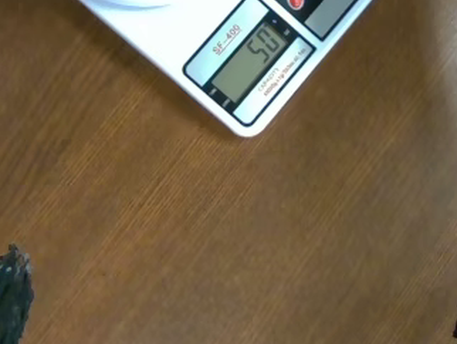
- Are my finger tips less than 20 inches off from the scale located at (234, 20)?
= yes
